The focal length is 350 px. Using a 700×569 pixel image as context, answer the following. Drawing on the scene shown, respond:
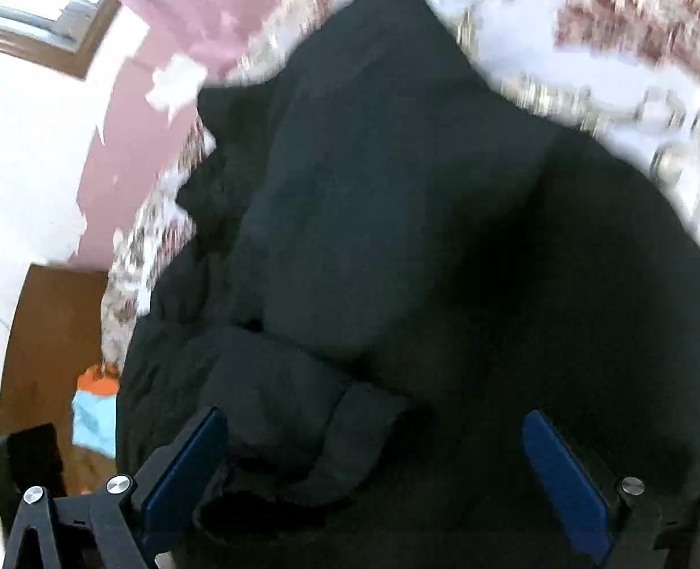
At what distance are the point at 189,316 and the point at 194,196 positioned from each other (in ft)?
0.498

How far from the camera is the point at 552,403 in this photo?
0.124m

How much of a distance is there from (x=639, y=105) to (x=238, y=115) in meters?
0.336

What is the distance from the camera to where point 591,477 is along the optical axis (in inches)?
2.41

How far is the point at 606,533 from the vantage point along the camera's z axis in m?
0.047

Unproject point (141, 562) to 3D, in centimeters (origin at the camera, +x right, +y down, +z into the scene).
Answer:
(-3.9, 4.8, 4.1)

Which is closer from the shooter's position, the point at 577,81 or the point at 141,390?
the point at 577,81

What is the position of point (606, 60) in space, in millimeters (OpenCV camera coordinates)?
(155, -147, 146)

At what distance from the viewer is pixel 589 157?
138 mm

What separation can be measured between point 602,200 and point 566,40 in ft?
0.452

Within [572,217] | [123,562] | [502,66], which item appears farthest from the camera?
[502,66]

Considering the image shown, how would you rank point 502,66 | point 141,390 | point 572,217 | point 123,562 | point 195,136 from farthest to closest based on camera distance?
point 195,136
point 141,390
point 502,66
point 572,217
point 123,562

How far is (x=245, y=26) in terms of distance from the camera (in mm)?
833

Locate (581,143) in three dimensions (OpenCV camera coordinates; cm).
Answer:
(11.3, -7.3, 14.1)

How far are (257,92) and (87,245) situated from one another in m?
1.404

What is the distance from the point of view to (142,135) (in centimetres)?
102.4

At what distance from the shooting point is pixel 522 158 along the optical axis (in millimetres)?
146

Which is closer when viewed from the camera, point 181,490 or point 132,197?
point 181,490

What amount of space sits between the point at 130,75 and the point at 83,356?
1.031m

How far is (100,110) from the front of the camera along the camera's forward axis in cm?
87.0

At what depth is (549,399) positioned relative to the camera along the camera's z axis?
0.411 ft

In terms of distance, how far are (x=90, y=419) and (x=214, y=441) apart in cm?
115.9

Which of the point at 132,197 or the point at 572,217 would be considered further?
the point at 132,197
